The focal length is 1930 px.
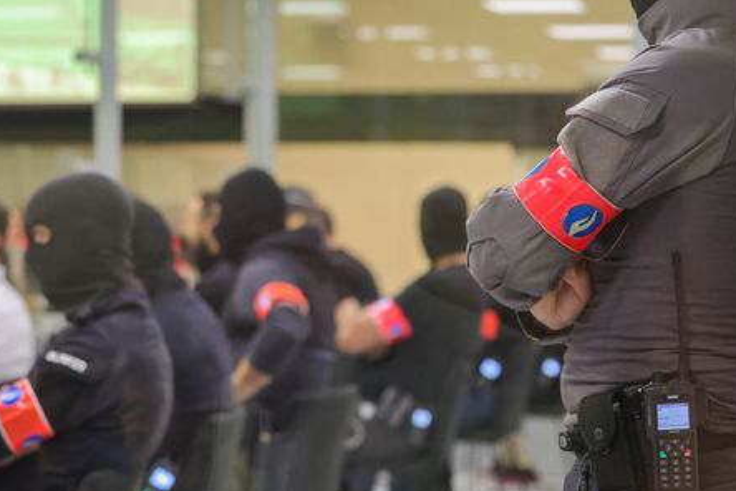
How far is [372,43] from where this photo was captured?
28.8 feet

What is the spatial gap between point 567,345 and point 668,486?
26 centimetres

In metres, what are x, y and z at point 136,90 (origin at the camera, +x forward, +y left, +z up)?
(7.62, 0.91, 0.61)

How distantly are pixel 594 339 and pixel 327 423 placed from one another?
9.22ft

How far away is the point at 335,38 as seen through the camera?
8.81m

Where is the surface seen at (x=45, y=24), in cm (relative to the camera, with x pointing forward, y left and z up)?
(693, 116, 80)

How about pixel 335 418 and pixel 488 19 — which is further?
pixel 488 19

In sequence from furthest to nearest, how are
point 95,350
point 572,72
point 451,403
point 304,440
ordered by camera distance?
point 572,72 → point 451,403 → point 304,440 → point 95,350

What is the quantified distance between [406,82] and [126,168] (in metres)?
1.65

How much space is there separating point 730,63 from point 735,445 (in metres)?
0.47

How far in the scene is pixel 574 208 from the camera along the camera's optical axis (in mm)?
2299

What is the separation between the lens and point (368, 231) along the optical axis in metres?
8.80

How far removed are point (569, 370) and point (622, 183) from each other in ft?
0.95

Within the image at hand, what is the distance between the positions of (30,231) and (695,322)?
205cm

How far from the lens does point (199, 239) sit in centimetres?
738

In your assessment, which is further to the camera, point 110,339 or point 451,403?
point 451,403

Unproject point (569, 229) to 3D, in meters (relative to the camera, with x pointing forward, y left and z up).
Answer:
(2.30, -0.24, 0.02)

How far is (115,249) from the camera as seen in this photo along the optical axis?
13.3 ft

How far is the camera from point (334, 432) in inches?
206

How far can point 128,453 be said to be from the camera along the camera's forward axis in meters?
3.87

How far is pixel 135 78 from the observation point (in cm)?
762

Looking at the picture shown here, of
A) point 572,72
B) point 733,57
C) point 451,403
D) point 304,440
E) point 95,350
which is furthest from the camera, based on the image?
point 572,72

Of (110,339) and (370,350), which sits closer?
(110,339)
